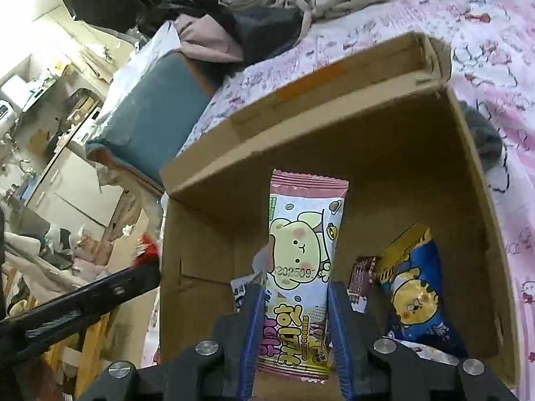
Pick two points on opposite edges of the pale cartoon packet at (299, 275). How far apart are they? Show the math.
Real size ≈ 2.6 cm
Edge pixels: (267, 272), (329, 279)
Size in the image = sqrt((329 - 267)^2 + (279 - 272)^2) = 62 px
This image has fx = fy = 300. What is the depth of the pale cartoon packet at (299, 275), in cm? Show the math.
Depth = focal length * real size / size in the image = 300 * 2.6 / 62 = 12.6 cm
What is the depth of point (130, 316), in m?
1.383
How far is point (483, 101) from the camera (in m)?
0.280
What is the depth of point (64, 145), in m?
2.045
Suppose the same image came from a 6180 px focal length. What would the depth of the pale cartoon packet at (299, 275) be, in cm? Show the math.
Depth = focal length * real size / size in the image = 6180 * 2.6 / 62 = 259.2 cm
